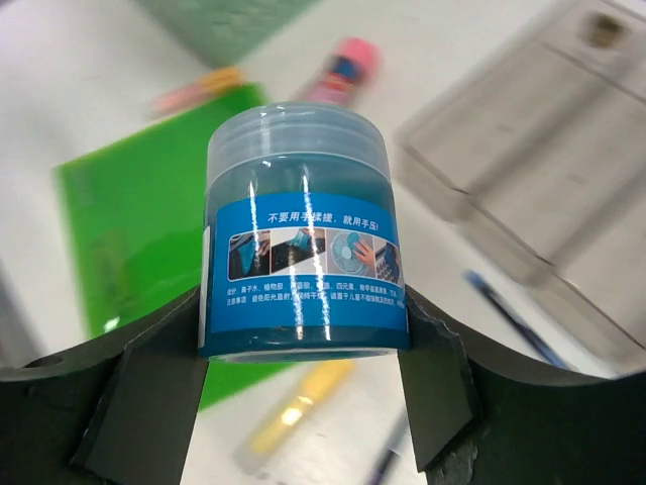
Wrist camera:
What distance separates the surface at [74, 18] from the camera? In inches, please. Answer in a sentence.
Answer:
Along the camera's viewing axis, the surface at [74, 18] is 21.9 inches out.
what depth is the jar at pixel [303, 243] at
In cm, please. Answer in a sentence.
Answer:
The jar at pixel [303, 243] has a depth from the camera of 10.2 centimeters.
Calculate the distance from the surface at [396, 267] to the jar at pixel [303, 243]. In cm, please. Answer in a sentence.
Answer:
Between the surface at [396, 267] and the jar at pixel [303, 243], the distance is 3.1 centimeters.
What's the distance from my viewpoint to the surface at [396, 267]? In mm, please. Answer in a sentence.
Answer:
The distance between the lens and the surface at [396, 267] is 117 millimeters.
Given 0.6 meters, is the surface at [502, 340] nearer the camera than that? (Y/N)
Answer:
Y
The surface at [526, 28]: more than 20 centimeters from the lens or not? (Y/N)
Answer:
Y
